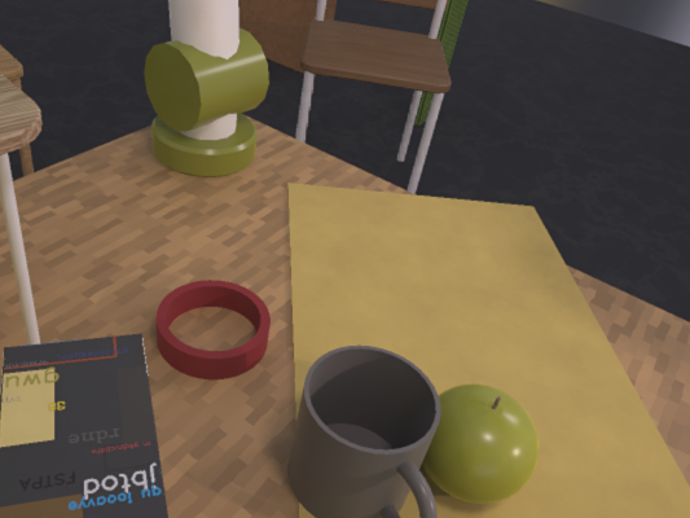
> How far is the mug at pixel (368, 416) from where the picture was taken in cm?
46.7 cm
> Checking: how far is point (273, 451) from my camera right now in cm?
45.2 cm
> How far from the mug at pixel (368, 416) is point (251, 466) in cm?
9.1 cm
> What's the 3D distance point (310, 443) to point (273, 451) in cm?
7.6 cm
